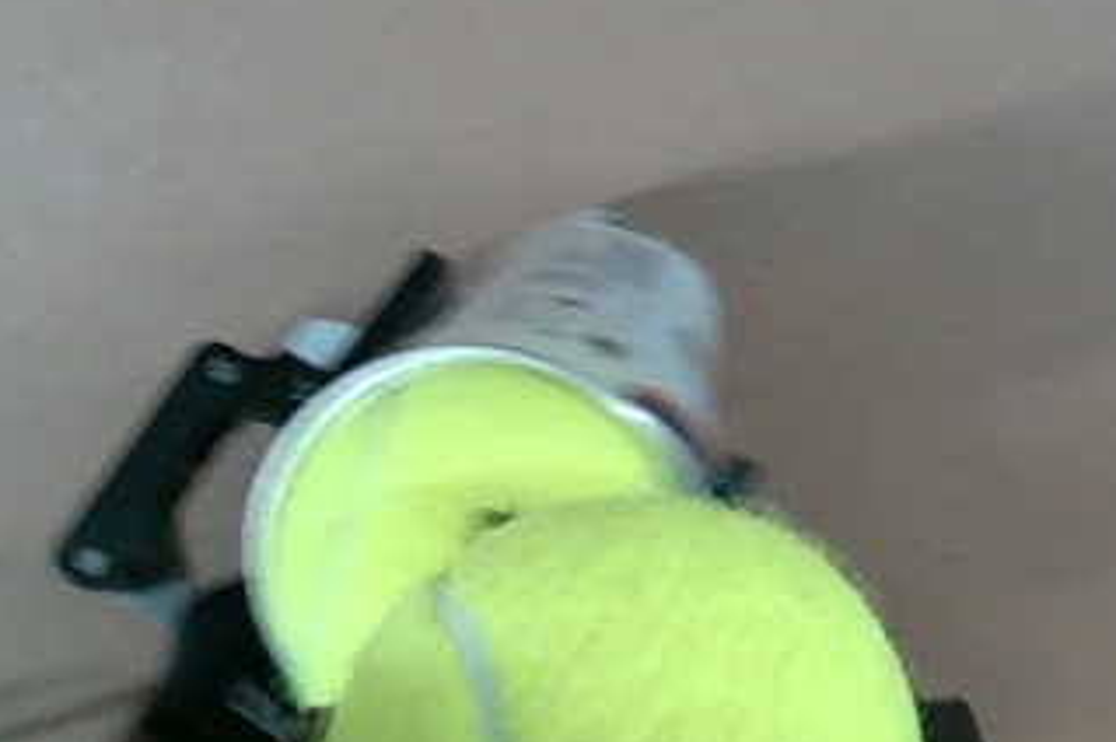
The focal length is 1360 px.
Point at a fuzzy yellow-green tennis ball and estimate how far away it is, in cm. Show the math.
Position in the image: (379, 484)
Edges: (254, 594), (577, 392)
Span in pixels = √((577 − 254)² + (594 − 392)²) = 381 px
True span ≈ 7.0 cm
Depth = focal length × true span ÷ span in pixels = 1360 × 7.0 ÷ 381 = 25.0 cm
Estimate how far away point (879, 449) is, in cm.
43.4
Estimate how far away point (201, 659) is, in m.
0.323
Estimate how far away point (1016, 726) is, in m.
0.453
